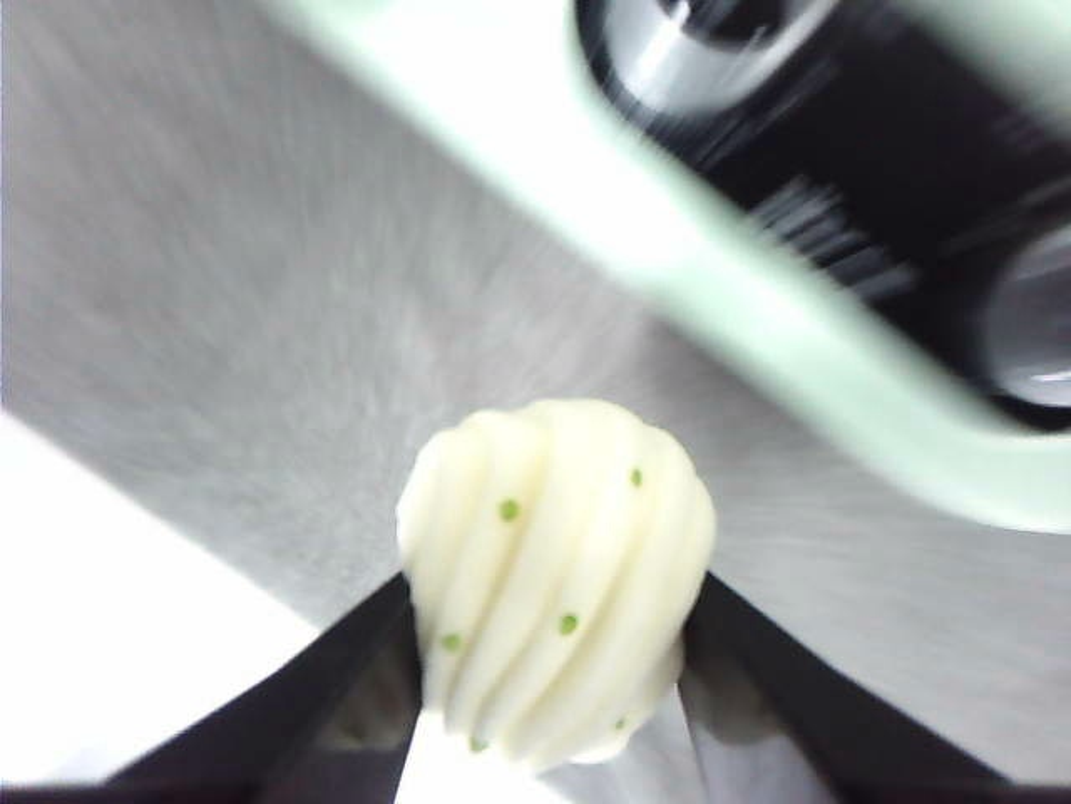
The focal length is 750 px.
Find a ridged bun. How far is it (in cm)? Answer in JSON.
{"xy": [556, 503], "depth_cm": 9.5}
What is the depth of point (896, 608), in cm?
20.5
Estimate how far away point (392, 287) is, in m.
0.20
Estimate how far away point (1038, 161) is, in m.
0.12
